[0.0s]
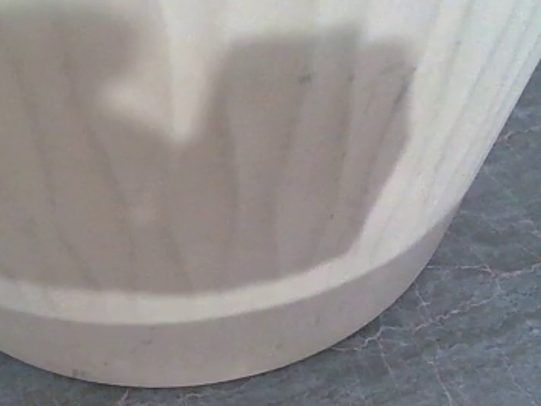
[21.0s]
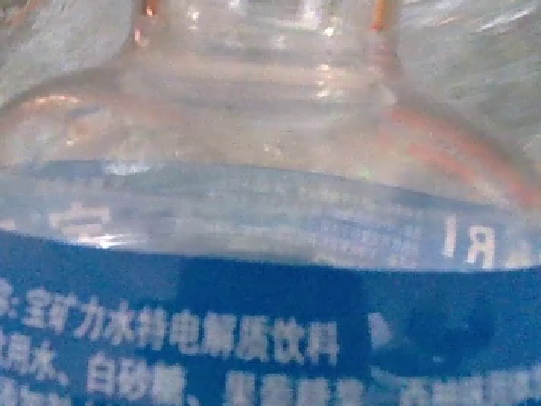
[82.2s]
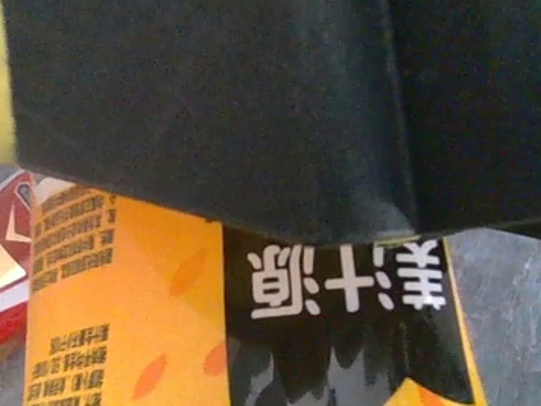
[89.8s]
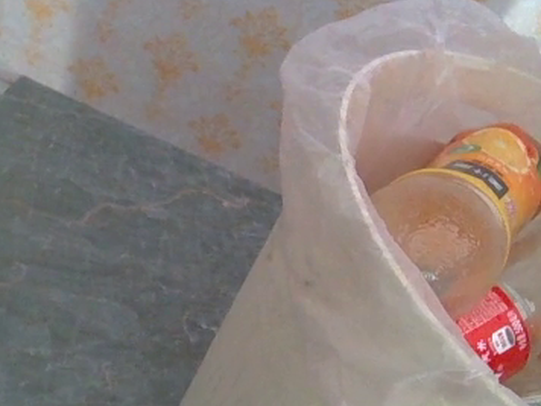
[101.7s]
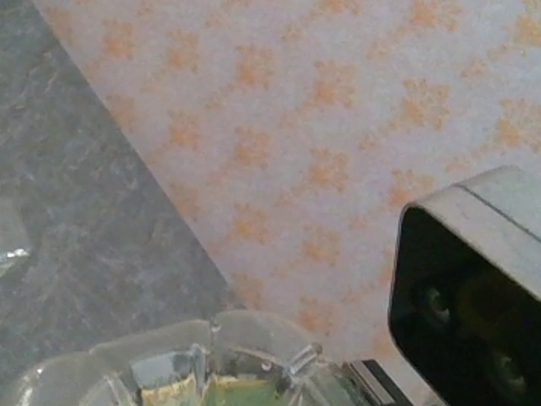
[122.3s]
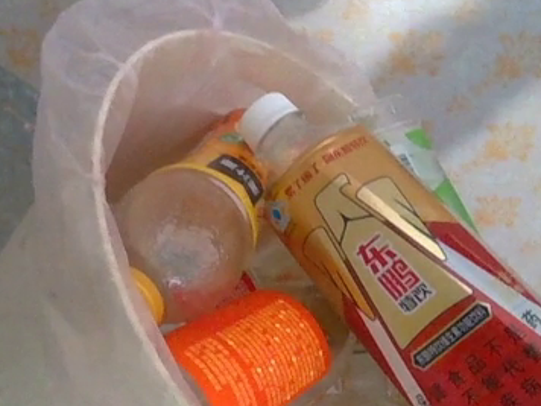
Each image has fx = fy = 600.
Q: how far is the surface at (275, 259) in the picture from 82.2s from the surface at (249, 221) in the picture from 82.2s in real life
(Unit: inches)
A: ~0.9 inches
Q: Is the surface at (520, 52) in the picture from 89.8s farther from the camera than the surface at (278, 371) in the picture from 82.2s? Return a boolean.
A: true
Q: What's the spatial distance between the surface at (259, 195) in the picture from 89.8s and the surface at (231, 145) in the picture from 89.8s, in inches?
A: ~2.5 inches
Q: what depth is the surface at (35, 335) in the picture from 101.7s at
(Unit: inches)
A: ~18.7 inches
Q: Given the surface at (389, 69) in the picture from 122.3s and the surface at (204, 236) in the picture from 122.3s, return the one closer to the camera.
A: the surface at (204, 236) in the picture from 122.3s
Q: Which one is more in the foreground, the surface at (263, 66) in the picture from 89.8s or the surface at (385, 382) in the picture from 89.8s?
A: the surface at (385, 382) in the picture from 89.8s
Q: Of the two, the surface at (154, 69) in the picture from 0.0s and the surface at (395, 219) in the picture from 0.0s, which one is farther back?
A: the surface at (395, 219) in the picture from 0.0s
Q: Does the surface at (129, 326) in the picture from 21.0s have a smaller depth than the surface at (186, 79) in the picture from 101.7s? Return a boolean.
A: true
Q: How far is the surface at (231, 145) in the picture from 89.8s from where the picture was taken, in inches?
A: ~26.0 inches
